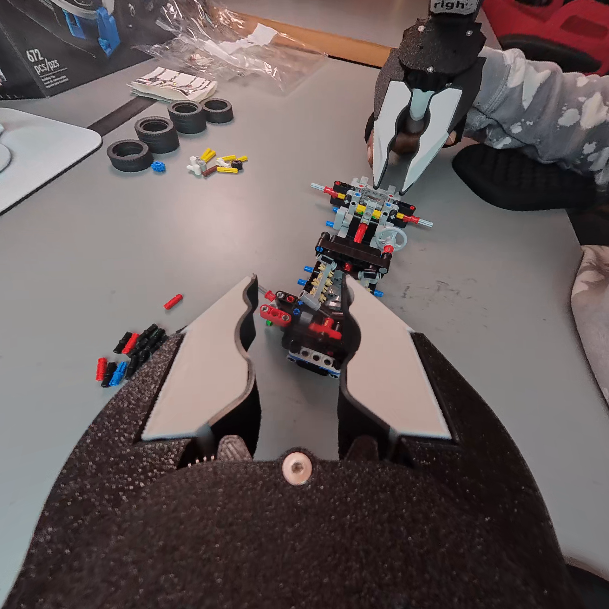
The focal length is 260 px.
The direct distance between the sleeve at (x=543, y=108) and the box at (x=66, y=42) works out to 61.2 cm.
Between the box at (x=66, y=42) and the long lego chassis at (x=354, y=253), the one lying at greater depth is the box.
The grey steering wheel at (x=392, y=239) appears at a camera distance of 20.1 cm.
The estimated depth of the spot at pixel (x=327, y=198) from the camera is 29.5 cm.
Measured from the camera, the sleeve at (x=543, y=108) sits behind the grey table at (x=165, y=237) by 5.5 cm.
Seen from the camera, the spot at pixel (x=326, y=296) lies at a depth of 18.8 cm.
